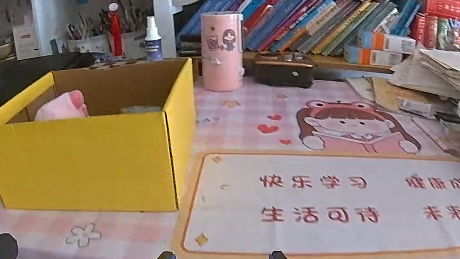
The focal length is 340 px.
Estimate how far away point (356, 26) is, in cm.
74.1
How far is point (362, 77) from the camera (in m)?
0.751
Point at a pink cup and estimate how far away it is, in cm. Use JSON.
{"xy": [223, 71], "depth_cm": 66.1}
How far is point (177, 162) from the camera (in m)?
0.368
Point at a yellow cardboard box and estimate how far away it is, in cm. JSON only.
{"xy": [112, 160], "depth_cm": 33.2}
